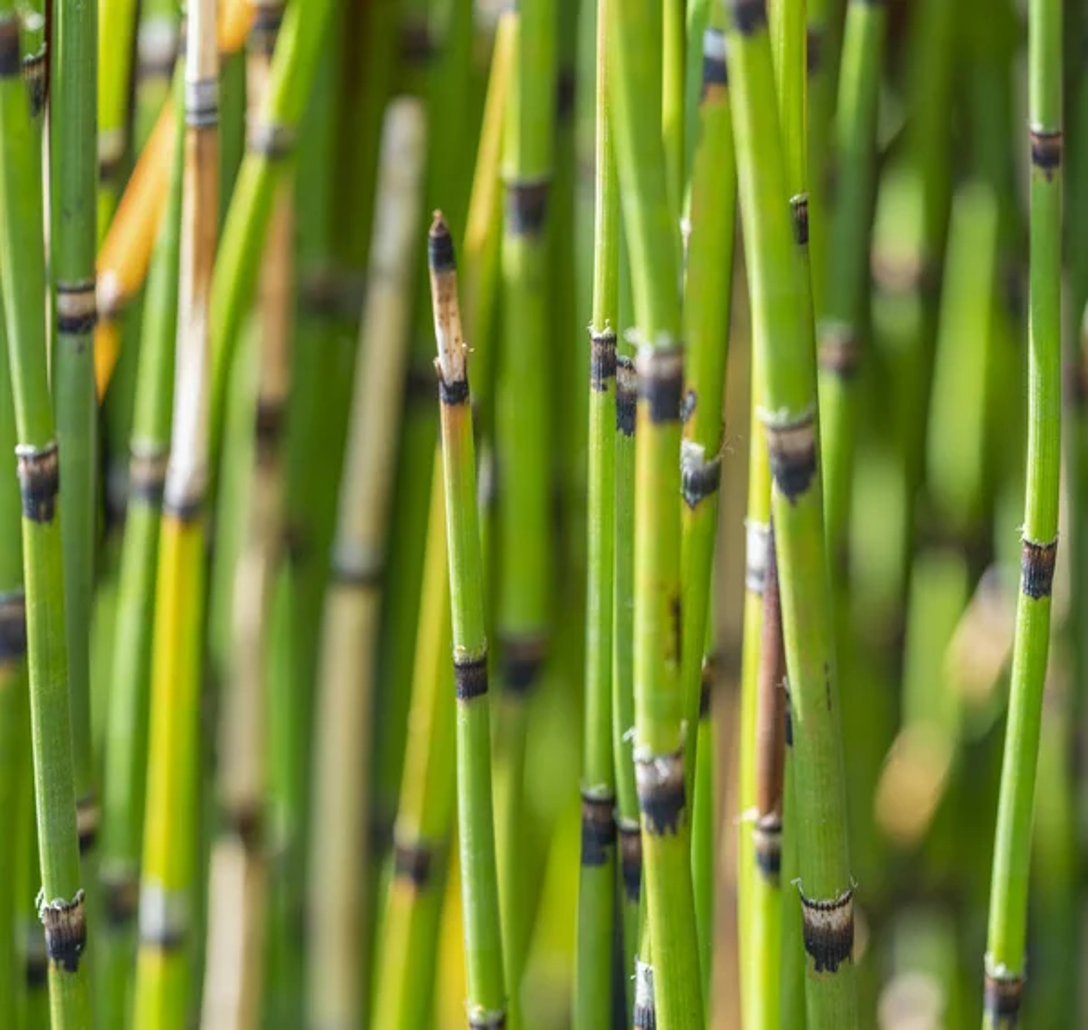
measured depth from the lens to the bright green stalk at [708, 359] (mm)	371
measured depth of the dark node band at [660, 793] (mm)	344
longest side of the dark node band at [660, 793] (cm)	1.3
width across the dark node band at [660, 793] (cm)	0.7
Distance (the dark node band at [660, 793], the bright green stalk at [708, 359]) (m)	0.078
